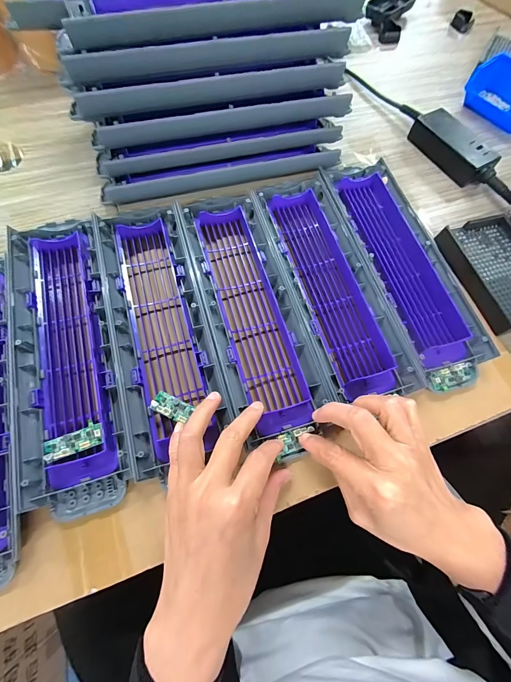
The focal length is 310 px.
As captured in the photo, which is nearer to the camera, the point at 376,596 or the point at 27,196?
the point at 376,596

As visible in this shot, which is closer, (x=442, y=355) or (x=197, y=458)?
(x=197, y=458)

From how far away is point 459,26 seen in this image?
1.910ft

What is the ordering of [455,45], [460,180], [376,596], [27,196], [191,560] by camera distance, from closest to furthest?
[191,560], [376,596], [27,196], [460,180], [455,45]

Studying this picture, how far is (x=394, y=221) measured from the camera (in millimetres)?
353

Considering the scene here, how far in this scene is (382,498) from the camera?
0.644 feet

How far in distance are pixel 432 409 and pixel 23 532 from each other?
14.28 inches

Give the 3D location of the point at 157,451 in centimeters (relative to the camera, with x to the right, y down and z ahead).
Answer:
(-8.2, 9.2, 25.6)

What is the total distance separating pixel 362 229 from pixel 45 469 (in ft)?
1.275

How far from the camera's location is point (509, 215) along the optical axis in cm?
37.4

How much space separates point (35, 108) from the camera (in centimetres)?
44.0

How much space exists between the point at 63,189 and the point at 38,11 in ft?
0.518

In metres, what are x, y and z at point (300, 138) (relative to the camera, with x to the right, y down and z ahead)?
(0.057, -0.254, 0.386)

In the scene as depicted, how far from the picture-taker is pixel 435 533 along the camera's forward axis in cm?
20.9

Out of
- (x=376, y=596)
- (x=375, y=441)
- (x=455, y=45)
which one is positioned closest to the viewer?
(x=375, y=441)

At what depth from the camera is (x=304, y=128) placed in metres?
0.380

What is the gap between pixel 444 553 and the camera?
0.212 metres

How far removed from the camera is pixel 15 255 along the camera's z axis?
31.0cm

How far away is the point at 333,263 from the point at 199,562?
29.4 centimetres

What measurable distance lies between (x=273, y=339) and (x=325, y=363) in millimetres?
56

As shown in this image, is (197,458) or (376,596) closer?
(197,458)

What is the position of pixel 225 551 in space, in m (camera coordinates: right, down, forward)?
(-0.018, 0.123, 0.179)

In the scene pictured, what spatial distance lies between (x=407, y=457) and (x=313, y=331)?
0.135 meters
